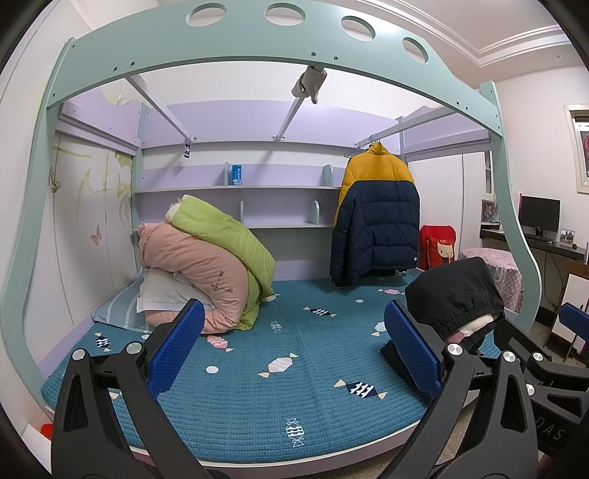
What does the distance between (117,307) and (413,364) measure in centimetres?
123.7

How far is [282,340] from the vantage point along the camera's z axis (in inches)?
34.86

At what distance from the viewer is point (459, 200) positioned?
62.37 inches

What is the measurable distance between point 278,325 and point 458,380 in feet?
3.38

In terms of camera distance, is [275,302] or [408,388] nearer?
[408,388]

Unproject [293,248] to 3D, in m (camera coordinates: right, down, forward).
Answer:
(-0.013, 0.070, 1.500)

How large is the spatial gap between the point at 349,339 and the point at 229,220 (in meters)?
0.82

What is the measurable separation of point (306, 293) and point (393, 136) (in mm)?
1280

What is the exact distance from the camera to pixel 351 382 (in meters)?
0.62

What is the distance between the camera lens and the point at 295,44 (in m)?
0.49

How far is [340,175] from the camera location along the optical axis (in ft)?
4.70

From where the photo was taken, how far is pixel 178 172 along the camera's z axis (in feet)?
4.32

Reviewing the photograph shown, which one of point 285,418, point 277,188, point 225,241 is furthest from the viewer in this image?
point 277,188

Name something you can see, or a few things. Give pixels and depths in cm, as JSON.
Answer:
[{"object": "bedspread", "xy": [235, 398], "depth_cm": 55.1}]

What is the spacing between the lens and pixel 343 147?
144.5cm

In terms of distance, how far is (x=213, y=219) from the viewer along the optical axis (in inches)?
41.81

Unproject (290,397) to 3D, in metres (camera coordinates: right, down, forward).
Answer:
(-0.017, 0.495, 0.568)

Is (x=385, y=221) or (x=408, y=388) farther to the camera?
(x=385, y=221)
